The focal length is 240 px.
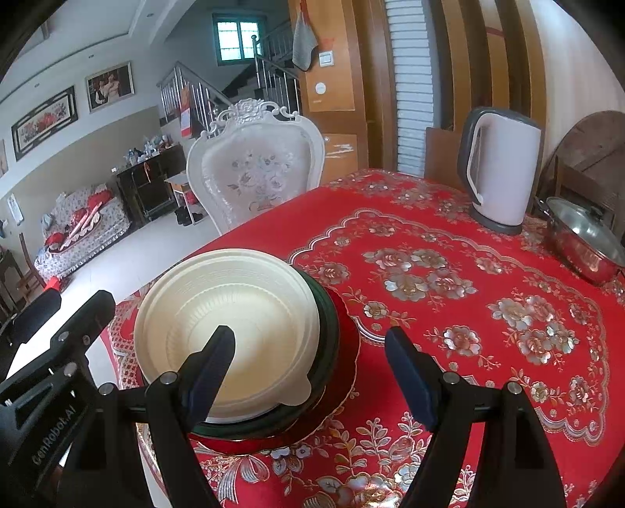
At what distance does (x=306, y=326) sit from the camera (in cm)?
16.6

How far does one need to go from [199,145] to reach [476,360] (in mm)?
852

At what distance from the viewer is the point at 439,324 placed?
0.242m

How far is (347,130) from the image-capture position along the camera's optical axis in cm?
101.1

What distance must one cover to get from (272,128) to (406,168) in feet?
2.168

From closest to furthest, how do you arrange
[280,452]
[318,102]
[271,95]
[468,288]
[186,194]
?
[280,452], [468,288], [318,102], [186,194], [271,95]

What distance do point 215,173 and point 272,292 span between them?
0.660 meters

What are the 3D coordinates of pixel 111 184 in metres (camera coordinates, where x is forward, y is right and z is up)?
(2.387, -2.783, 1.143)

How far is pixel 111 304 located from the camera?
0.102m

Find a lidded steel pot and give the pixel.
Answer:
(586, 238)

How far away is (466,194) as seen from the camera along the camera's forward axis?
0.527 metres

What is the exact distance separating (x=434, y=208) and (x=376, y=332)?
353 mm

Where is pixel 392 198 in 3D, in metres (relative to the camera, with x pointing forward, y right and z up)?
(0.514, 0.189, 0.153)

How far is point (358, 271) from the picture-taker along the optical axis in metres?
0.331

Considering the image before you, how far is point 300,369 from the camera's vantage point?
142 mm

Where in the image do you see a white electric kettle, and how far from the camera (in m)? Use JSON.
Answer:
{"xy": [500, 172], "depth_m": 0.322}

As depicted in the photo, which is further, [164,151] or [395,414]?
[164,151]

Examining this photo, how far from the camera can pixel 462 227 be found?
39.7cm

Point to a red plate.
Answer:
[348,352]

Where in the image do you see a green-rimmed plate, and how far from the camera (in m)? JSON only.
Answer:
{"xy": [328, 332], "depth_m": 0.169}

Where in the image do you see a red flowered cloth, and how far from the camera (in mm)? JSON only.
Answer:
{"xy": [449, 281], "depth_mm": 291}

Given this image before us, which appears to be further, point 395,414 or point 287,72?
point 287,72
